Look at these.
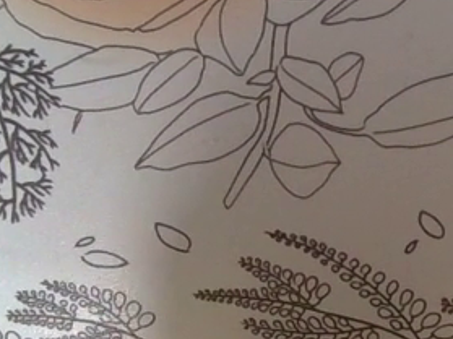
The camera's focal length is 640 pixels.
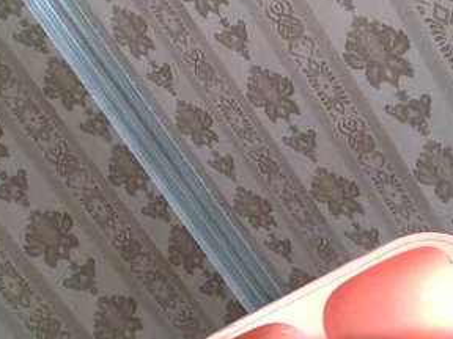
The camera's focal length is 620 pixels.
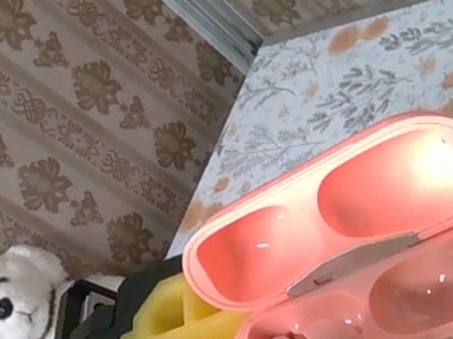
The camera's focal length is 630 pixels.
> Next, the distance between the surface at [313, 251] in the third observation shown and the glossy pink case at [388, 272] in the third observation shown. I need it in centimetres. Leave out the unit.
1.4
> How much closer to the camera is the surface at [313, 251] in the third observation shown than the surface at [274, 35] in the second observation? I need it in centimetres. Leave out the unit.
48.0
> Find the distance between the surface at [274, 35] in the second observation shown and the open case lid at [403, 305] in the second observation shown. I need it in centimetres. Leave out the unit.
52.4
